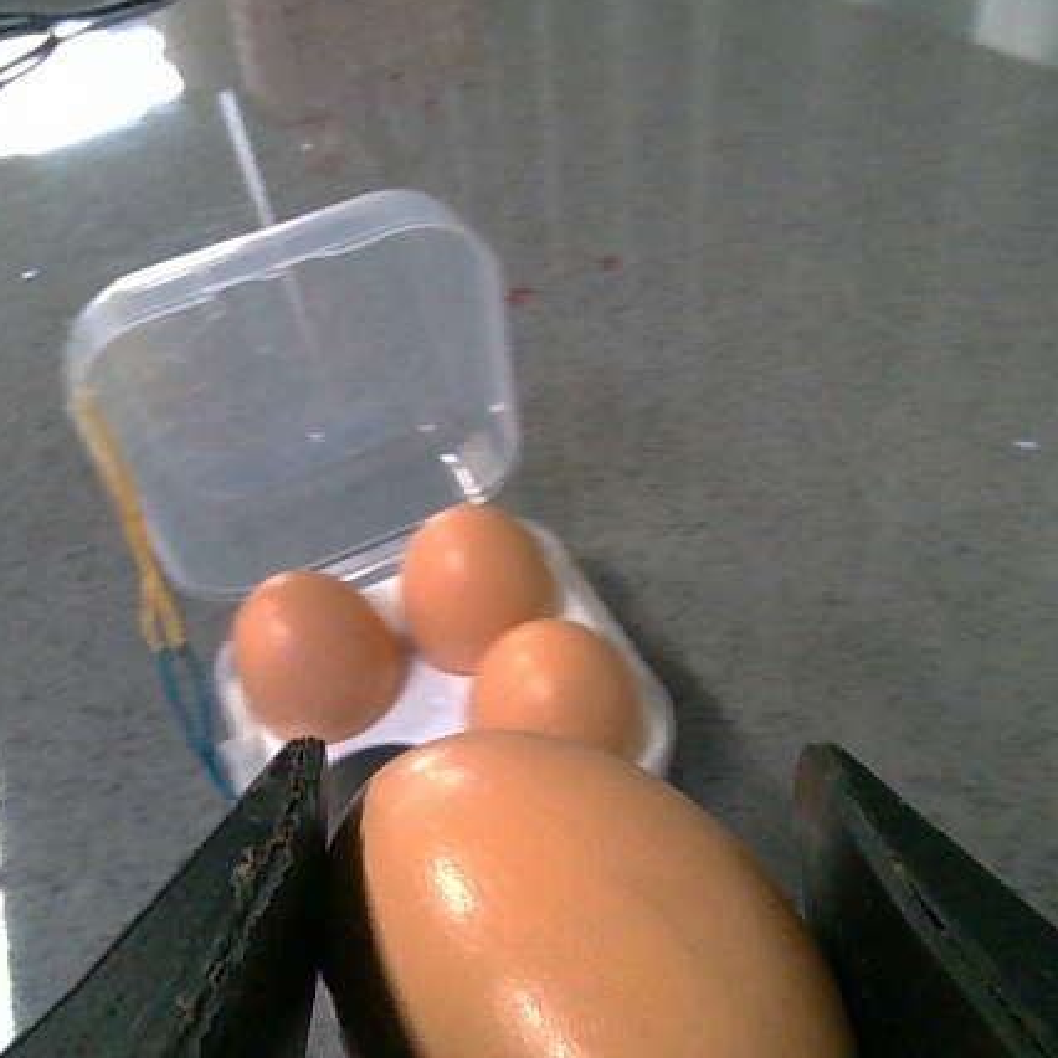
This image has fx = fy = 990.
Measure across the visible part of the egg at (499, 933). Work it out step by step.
True span: about 4.1 cm
Endpoints: (329, 933), (808, 933)
Span in the image = 808 - 329 = 479 px
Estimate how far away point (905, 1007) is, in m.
0.076
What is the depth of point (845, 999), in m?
0.084
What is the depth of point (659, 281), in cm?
43.6
